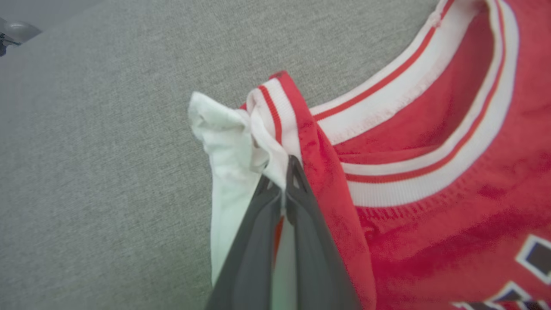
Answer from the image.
Which one's nearer, point (429, 130) or point (207, 45)? Tell me briefly.
Point (429, 130) is nearer the lens.
I'm wondering how far point (140, 110) is from point (207, 45). Roughly is fine. Tell me briefly.
That's roughly 2 inches.
What is the depth value of point (451, 75)? Roughly is fine. Tell me briefly.
Maybe 4 inches.
Camera-to-point (140, 110) range? Roughly is fine. Tell me briefly.
Depth: 5 inches.
Tell me the distance from the camera to point (478, 76). Roughly is fine. Tell me briefly.
About 4 inches.
What's the range from the camera to point (196, 224)? Roughly is fine. Tell me briefly.
The camera is 4 inches from point (196, 224).
What's the distance from my viewpoint to point (347, 147)? Roughly is fine. Tell me briefly.
Looks like 4 inches.
